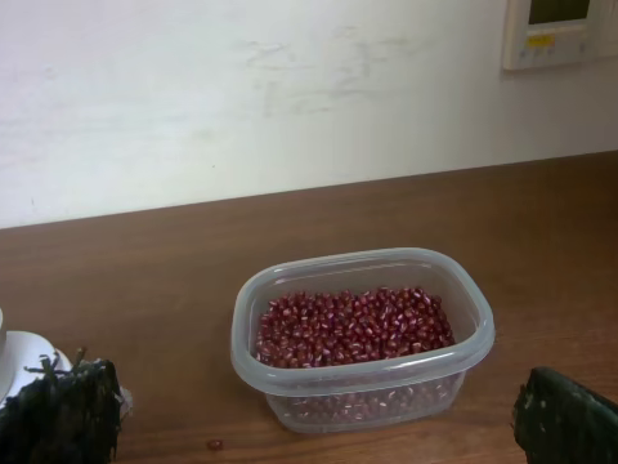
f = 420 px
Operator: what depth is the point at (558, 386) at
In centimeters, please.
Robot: Around 8.0 cm.
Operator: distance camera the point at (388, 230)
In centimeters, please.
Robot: Around 49.7 cm.
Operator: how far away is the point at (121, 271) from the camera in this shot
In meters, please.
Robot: I'd say 0.480 m.
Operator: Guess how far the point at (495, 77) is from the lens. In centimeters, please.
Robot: That's 57.2 cm.
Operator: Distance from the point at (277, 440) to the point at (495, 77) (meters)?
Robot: Estimated: 0.540 m.
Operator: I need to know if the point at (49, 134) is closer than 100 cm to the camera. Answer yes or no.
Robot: Yes
